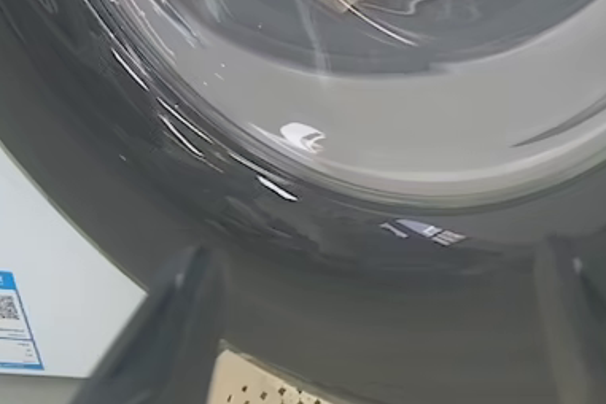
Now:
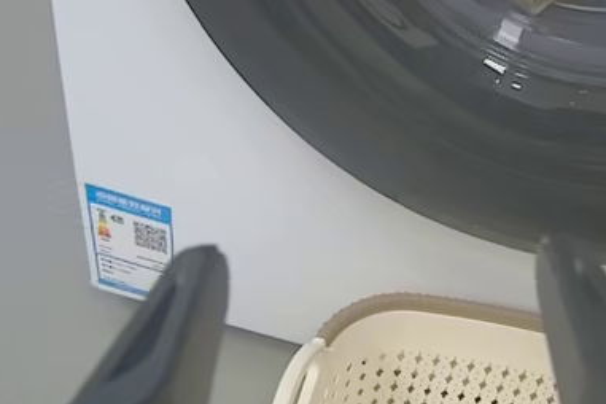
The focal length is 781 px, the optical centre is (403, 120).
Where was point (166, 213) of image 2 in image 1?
[7, 279]
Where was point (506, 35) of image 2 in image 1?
[315, 32]
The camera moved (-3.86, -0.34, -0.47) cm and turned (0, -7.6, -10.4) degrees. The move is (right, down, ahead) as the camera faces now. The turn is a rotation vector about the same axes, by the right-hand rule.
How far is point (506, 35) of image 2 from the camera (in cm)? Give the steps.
Same point in image 1: (315, 32)
Lens distortion: small
With the camera's turn undone = (315, 32) rotated by (0, 7.6, 10.4) degrees = (436, 27)
Disparity in x = 436 - 506 = -70 px
Pixels from centre = 436 - 403 = 33 px
Depth = (focal length * move right - pixels from centre * move ahead) / disparity = (781 * (-3.86) - 33 * (-0.47)) / (-70) = (-3014.66 - (-15.51)) / (-70) = -2999.15 / (-70) = 42.8 cm
